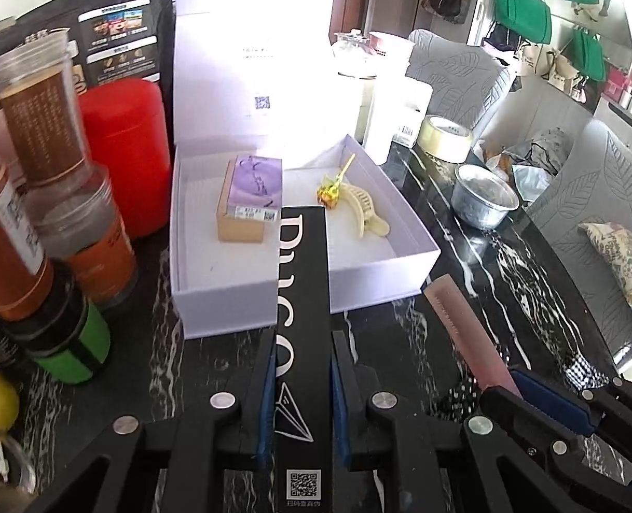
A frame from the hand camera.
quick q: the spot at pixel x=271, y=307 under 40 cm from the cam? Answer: yes
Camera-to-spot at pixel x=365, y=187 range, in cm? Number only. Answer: 37.3
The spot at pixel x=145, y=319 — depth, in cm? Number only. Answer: 24.2
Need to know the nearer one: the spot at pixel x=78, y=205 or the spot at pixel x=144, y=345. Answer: spot at pixel x=78, y=205
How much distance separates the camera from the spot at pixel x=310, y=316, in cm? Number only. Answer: 10.9
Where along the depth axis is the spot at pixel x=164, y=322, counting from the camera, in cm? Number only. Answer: 24.5
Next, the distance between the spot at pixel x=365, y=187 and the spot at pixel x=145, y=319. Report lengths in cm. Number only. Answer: 28.1
